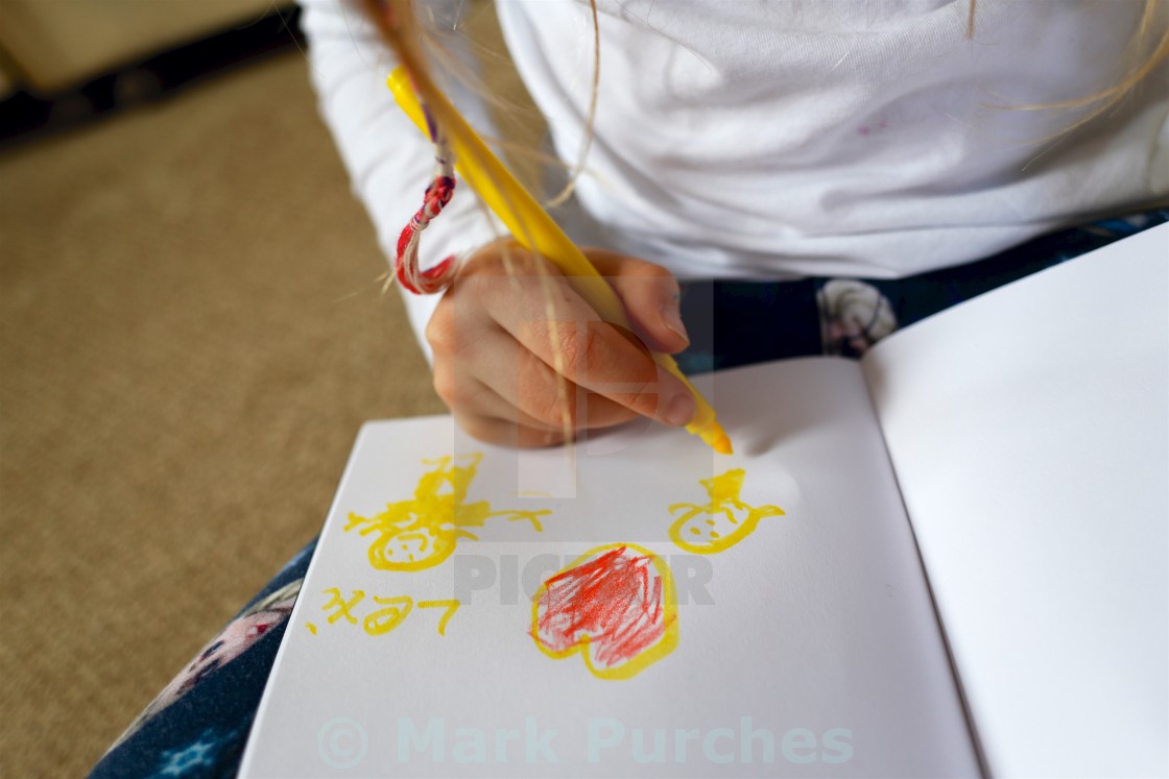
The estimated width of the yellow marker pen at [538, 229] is 1.0 cm.
